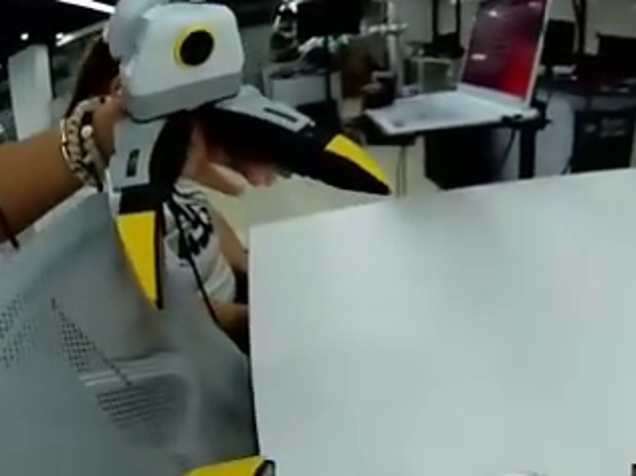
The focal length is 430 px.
Q1. camera to the surface at (196, 257) distance pls
In m, please. Format: JSON
A1. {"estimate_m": 0.78}

Q2. camera to the surface at (457, 372) distance pls
In m, please. Format: JSON
A2. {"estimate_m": 0.31}

Q3. camera to the surface at (219, 174) distance pls
In m, please. Format: JSON
A3. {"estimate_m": 0.31}

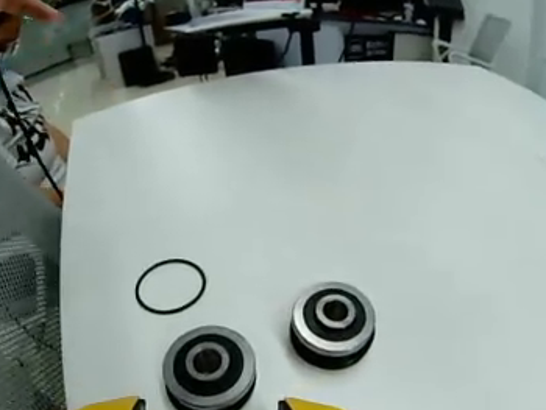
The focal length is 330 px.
Q4. camera to the surface at (31, 245) distance pls
In m, please. Format: JSON
A4. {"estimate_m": 0.22}

Q5. camera to the surface at (47, 52) distance pls
In m, please. Format: JSON
A5. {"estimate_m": 3.80}

Q6. camera to the surface at (454, 387) distance pls
In m, please. Format: JSON
A6. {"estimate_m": 0.13}

